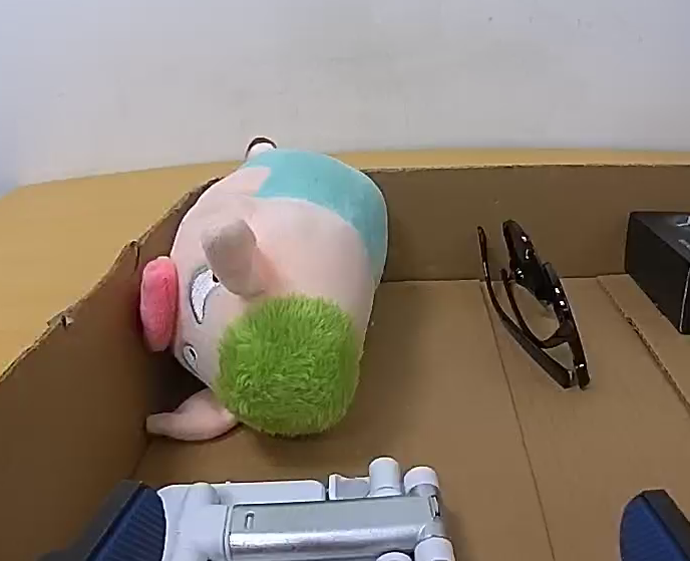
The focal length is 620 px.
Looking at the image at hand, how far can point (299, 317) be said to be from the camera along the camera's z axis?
229 millimetres

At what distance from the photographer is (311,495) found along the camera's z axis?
0.20 metres

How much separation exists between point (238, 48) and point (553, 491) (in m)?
0.76

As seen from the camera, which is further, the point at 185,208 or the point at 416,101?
the point at 416,101

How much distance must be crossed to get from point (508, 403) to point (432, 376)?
1.69 inches

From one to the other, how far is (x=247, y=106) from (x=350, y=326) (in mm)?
685

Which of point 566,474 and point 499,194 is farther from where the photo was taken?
point 499,194

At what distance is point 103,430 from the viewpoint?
22.4cm

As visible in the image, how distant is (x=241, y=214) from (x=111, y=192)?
1.916ft

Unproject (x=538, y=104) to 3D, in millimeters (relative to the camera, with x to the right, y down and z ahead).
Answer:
(273, -255, 833)

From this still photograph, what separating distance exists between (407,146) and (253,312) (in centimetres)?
68.0

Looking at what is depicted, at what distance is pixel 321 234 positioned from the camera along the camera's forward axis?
10.35 inches

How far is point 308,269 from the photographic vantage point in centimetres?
24.3

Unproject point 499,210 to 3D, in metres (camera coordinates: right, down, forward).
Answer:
(0.100, -0.046, 0.391)

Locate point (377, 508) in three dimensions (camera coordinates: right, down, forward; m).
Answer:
(0.010, 0.071, 0.185)

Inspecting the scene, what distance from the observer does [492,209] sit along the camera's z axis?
39.1 centimetres

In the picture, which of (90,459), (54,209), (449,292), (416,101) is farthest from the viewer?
(416,101)

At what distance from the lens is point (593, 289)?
0.38 metres

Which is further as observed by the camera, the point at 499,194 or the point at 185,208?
the point at 499,194

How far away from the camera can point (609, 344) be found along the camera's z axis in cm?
31.6

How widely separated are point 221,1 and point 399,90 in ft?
0.93

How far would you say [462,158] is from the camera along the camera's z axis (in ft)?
2.61

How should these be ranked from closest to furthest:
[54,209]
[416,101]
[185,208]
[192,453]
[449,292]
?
[192,453]
[185,208]
[449,292]
[54,209]
[416,101]
